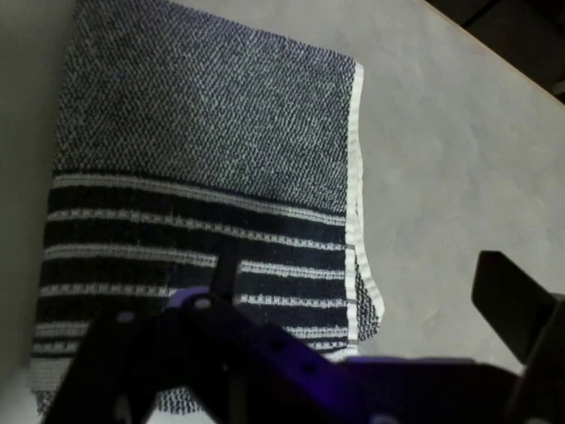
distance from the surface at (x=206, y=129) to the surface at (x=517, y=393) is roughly 0.24 m
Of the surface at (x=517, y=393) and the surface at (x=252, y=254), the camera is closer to the surface at (x=517, y=393).
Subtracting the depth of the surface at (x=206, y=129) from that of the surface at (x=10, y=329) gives -0.05 m.
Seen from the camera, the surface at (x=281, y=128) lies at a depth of 0.31 m.
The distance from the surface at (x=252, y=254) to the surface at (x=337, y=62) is 0.17 m.
